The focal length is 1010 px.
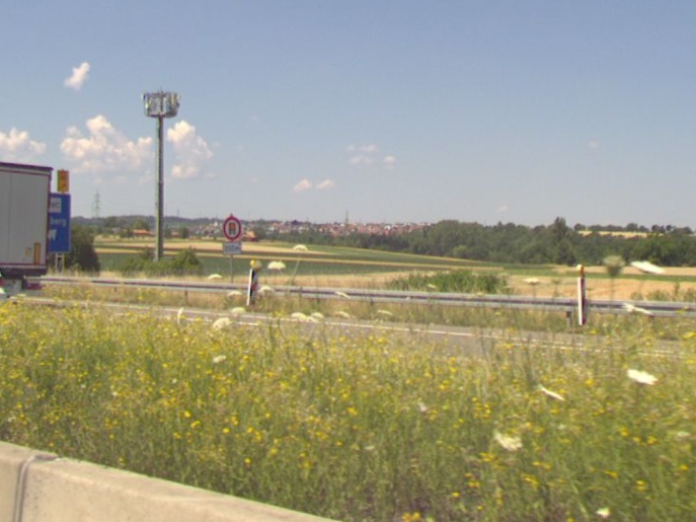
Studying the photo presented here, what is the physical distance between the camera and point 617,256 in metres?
2.38

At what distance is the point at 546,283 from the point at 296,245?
121 centimetres

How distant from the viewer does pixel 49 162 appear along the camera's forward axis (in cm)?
2667

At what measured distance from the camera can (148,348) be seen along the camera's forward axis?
54.7 feet

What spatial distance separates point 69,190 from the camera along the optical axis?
89.9ft

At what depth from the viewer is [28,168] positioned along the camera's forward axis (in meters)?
26.1

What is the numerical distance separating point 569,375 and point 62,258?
56.4ft

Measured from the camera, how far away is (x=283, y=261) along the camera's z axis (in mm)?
4271

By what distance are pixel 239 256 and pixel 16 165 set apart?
7.92 meters

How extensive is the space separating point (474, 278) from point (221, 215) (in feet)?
26.1

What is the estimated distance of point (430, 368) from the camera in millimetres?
14051

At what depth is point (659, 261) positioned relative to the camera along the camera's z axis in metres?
2.23

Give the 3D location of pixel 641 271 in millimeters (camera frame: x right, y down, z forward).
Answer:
(681, 21, 2390)

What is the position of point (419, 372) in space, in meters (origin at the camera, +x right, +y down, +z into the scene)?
(0.93, 1.42, 13.45)

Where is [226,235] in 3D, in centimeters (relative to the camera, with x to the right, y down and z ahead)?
(-381, -76, 3126)

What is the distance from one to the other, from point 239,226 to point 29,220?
704 cm

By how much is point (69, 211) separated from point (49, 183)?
3.35 feet

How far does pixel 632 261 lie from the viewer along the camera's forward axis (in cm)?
234
